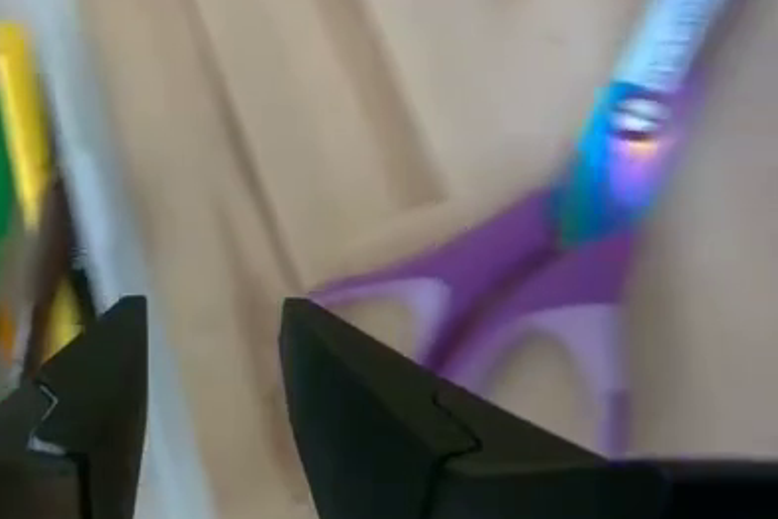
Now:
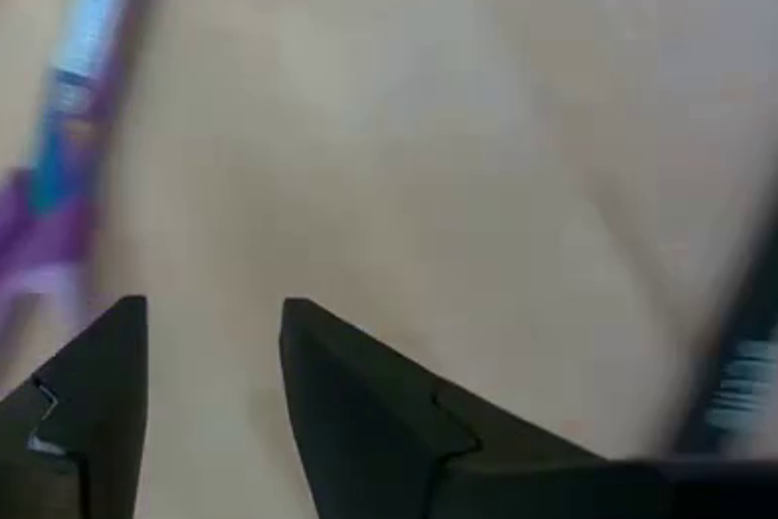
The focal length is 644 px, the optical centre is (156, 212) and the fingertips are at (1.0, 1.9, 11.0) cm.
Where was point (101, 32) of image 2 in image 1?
[696, 36]
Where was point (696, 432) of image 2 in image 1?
out of view
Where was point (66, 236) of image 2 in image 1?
[606, 269]
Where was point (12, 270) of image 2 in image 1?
[524, 305]
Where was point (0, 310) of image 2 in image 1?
[499, 348]
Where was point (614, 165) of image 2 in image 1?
out of view
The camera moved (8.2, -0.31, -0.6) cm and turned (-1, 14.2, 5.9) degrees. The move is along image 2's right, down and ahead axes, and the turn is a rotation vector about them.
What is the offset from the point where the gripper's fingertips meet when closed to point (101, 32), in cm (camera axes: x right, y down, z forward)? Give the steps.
Match in image 1: (696, 36)
Lens distortion: small
Corrected for the turn = (696, 36) rotated by (1, -14.2, -5.9) degrees = (452, 11)
Disparity in x = 452 - 101 = 351 px
Pixels from centre = 452 - 156 = 296 px
Depth = (focal length * move right - pixels from centre * move ahead) / disparity = (644 * 8.2 - 296 * (-0.6)) / 351 = (5280.8 - (-177.6)) / 351 = 5458.4 / 351 = 15.6 cm
Right of the camera = (x - centre x) * depth / focal length = (101 - 156) * 15.6 / 644 = -1.3 cm
Down from the camera = (y - centre y) * depth / focal length = (32 - 212) * 15.6 / 644 = -4.4 cm
Offset = (right, down, depth) - fingertips = (-1.3, -4.4, 15.6) - (1.0, 1.9, 11.0) = (-2.3, -6.3, 4.6) cm
Between the fingers? no
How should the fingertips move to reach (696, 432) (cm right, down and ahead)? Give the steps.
Match in image 1: out of view, so can't triangulate
Depth by eye: about 12.9 cm
Right of the camera: about 11.0 cm
Down from the camera: about 4.5 cm
Offset = (right, down, depth) - fingertips = (11.0, 4.5, 12.9) - (1.0, 1.9, 11.0) = (10.0, 2.6, 1.9) cm
Between the fingers? no
